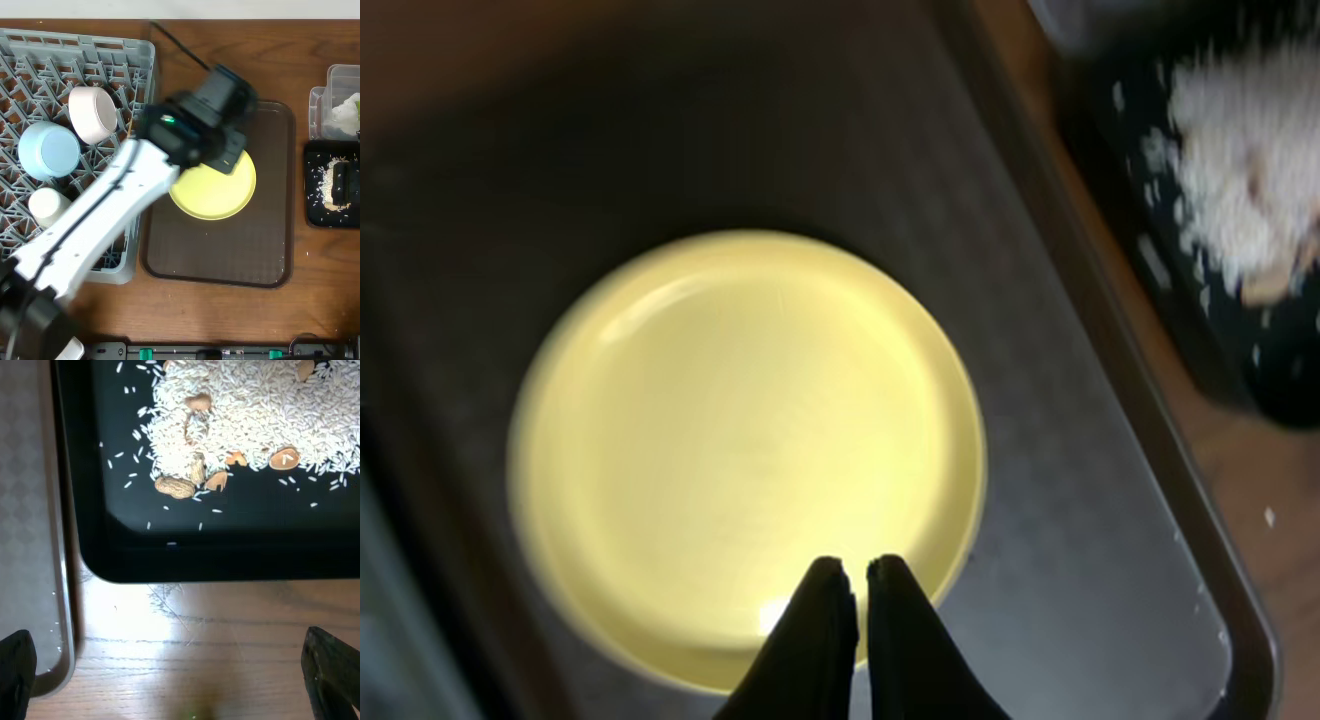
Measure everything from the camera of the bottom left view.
TCP to the shallow glossy black tray located at <246, 550> along tool axis: 141 mm
lateral move to align with the shallow glossy black tray located at <246, 550>: 61 mm right
